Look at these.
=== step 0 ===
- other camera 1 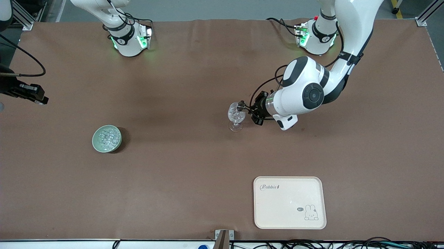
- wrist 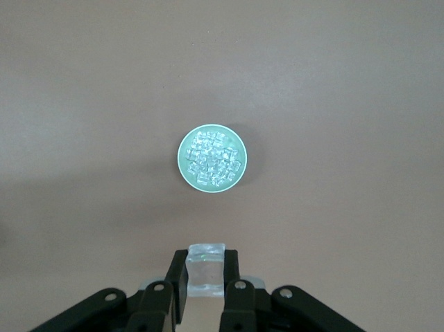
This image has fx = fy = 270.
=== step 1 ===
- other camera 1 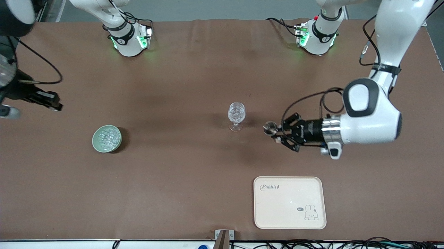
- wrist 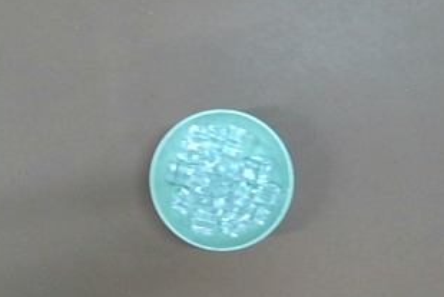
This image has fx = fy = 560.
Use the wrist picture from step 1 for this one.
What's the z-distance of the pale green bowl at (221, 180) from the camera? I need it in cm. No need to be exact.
55cm.
